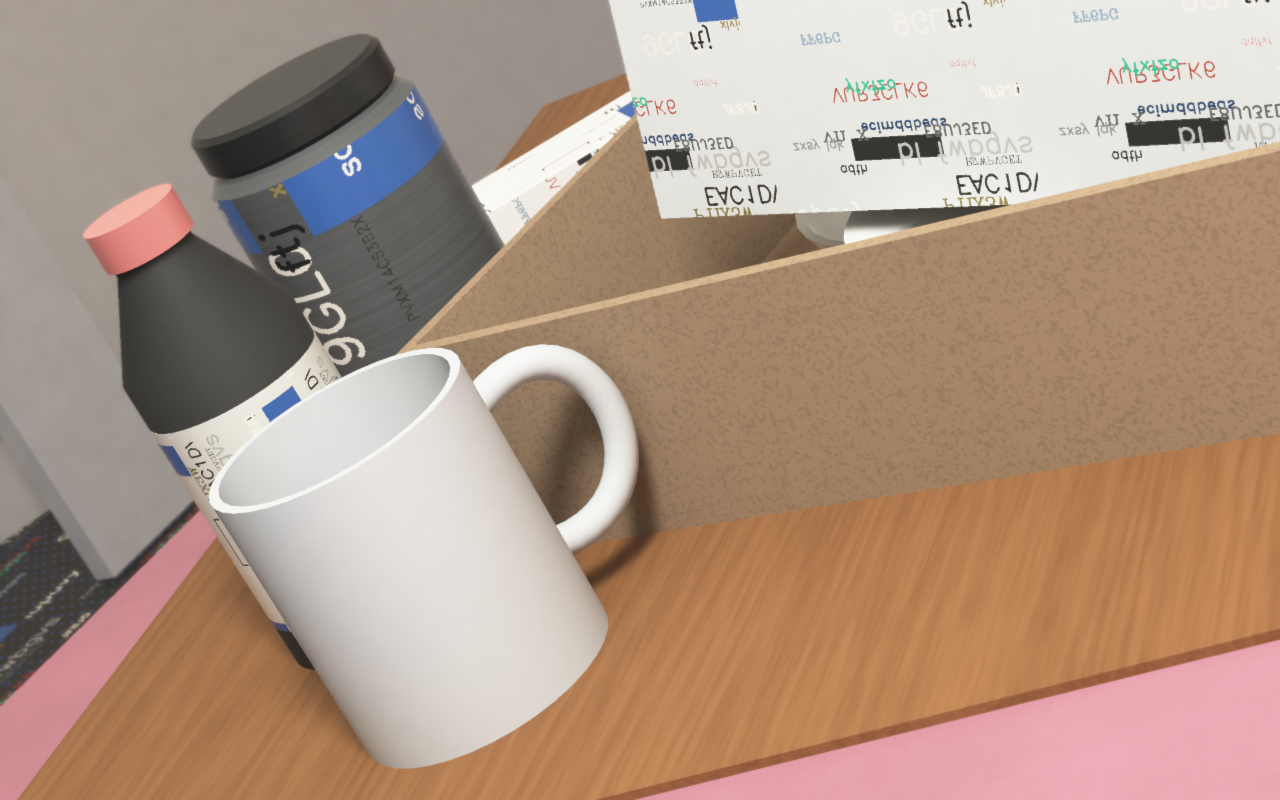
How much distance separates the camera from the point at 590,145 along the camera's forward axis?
1068mm

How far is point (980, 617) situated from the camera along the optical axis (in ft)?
2.185

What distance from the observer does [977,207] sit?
0.778 meters

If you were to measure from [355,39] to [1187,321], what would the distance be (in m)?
0.336

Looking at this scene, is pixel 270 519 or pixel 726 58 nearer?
pixel 270 519

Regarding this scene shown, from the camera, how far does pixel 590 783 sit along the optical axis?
0.689m

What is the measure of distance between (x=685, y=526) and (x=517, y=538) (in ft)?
0.257

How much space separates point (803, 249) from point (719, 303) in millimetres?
211

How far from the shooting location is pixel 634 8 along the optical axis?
794mm

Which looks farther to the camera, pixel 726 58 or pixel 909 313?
pixel 726 58

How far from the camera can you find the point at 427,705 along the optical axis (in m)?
0.732

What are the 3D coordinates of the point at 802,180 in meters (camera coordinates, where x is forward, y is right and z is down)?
(0.786, 0.047, -0.064)

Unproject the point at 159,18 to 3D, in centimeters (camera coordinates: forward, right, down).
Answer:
(382.8, -68.0, -54.0)

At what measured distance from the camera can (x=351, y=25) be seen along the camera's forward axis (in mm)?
3965

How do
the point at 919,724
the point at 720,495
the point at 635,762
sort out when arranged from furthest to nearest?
the point at 720,495 > the point at 635,762 > the point at 919,724

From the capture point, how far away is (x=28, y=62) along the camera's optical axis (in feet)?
12.291

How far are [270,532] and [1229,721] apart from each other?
0.265m
